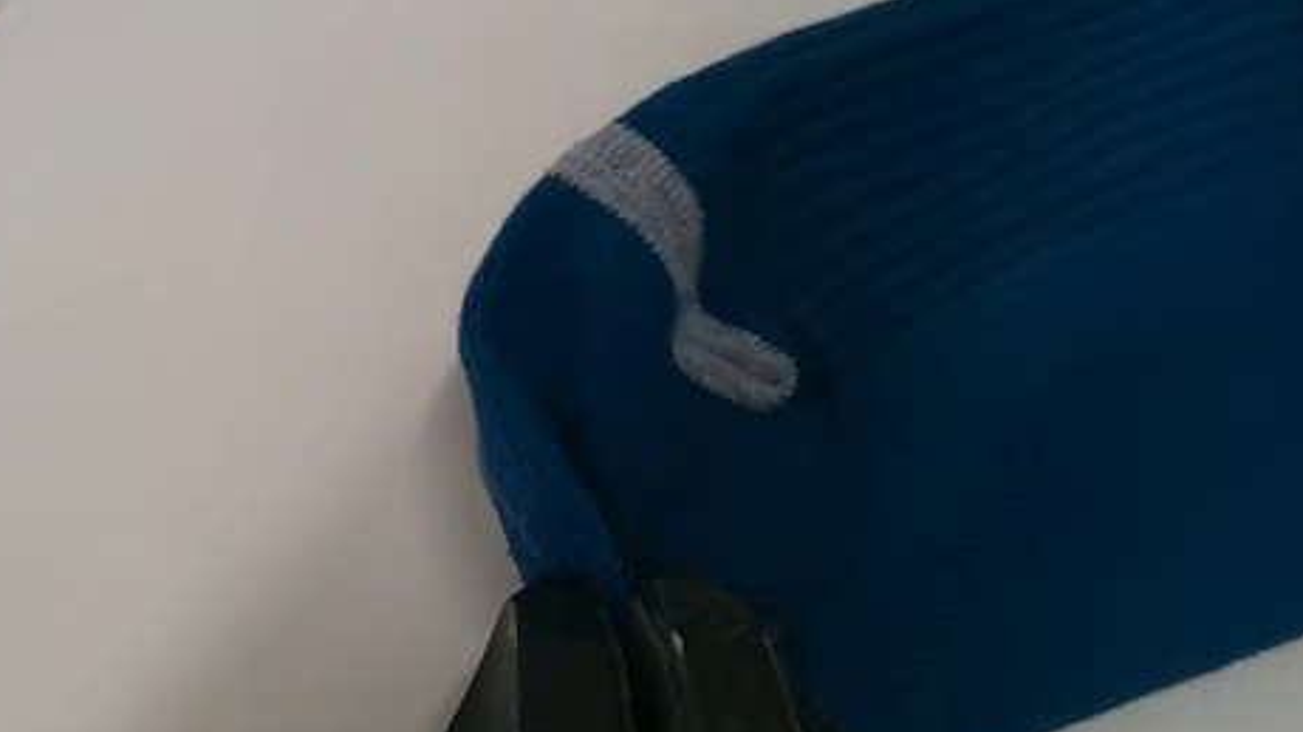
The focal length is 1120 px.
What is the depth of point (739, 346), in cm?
10.9
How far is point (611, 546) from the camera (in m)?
0.094
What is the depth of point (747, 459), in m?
0.107
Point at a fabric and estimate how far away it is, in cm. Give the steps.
Position in the image: (968, 326)
Endpoints: (896, 0), (1127, 700)
Span in the image = √((1127 − 896)² + (700 − 0)²) = 737 px
Real span ≈ 7.0 cm
Depth = focal length × real span ÷ span in the image = 1120 × 7.0 ÷ 737 = 10.6 cm
